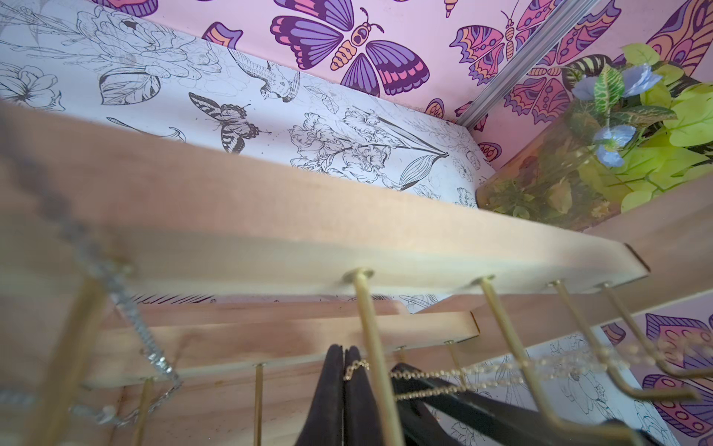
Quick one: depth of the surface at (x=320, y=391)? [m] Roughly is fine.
Its depth is about 0.07 m.
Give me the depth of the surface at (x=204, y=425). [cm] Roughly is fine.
Somewhere near 15 cm.
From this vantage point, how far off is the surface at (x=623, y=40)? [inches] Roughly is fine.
18 in.
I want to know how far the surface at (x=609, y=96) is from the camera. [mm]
That's 278 mm.
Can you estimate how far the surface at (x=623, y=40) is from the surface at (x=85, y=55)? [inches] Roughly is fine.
31 in
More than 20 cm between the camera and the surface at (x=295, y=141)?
yes
